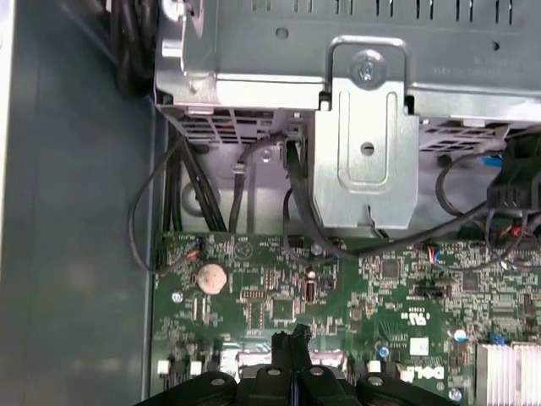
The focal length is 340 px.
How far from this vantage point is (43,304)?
4.50 inches

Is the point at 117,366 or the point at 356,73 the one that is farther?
the point at 117,366

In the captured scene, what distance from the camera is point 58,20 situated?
11.9 centimetres

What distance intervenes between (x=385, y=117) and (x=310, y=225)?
6.1cm

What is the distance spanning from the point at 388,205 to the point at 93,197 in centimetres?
13.2

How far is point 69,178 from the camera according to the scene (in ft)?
0.423

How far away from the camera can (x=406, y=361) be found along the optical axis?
0.233 metres

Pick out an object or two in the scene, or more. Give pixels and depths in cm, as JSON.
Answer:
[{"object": "round coin battery", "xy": [210, 277], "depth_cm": 22.4}]

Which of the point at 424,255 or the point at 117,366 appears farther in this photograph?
the point at 424,255

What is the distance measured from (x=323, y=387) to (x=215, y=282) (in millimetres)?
139

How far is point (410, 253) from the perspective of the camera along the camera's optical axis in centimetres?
23.5

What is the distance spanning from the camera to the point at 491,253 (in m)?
0.236

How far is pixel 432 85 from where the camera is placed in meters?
0.153

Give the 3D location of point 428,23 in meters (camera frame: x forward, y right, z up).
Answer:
(0.154, 0.074, 0.085)

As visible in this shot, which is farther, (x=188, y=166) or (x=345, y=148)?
(x=188, y=166)

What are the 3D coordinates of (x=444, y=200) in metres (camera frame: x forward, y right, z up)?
(0.221, 0.116, 0.005)

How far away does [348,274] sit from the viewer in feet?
0.764

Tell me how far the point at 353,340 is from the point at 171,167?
0.588ft
